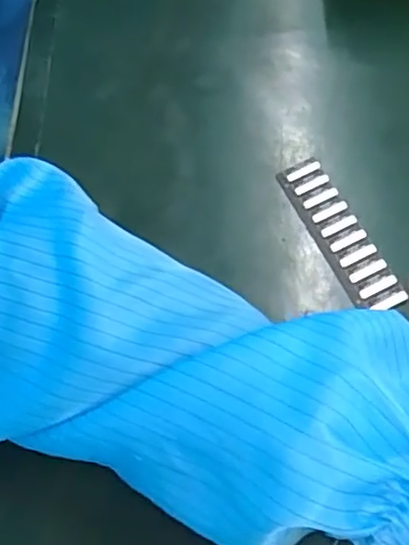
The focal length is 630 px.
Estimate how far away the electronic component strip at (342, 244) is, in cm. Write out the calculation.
Endpoints: (292, 167), (387, 309)
Real span ~ 8.9 cm
Span in the image = sqrt((387 - 292)**2 + (309 - 167)**2) = 171 px
Distance from the camera = focal length * real span / span in the image = 630 * 8.9 / 171 = 32.8 cm
